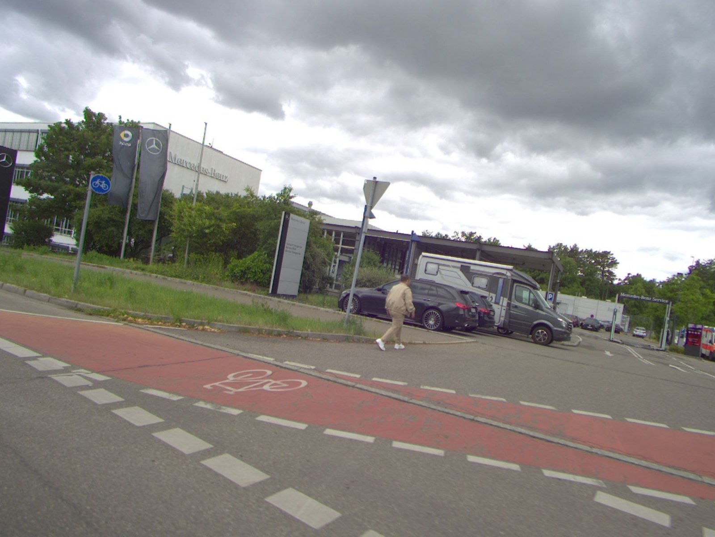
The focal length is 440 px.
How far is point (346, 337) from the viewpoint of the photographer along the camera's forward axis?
31.2ft

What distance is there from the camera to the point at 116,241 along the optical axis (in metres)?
27.3

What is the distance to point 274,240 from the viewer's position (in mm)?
18681

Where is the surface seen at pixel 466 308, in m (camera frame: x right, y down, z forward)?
(3.25, 1.16, 12.99)

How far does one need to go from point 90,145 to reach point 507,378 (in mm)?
32478

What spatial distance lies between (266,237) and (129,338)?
11533 mm

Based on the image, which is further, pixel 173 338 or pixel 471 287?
pixel 471 287

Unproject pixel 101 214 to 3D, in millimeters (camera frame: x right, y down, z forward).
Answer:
(-15064, -3069, 26644)

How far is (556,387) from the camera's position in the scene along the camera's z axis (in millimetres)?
7482

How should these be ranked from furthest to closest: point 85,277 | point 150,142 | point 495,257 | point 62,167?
1. point 62,167
2. point 495,257
3. point 150,142
4. point 85,277

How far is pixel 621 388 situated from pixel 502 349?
3.60m

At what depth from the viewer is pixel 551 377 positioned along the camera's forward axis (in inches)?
329

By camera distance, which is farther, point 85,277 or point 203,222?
point 203,222

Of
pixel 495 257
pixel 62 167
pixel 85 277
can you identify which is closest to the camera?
pixel 85 277

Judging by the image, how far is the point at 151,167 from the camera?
22787 millimetres

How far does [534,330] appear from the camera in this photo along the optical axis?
17.0m

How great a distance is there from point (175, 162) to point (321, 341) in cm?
3821

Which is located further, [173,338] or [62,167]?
[62,167]

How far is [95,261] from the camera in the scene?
2161cm

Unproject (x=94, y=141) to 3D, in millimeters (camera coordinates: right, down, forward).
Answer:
(-17967, -8336, 31156)

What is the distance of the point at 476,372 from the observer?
7.96m

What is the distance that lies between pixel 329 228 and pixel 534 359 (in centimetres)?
2128

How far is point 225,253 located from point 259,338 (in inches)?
532
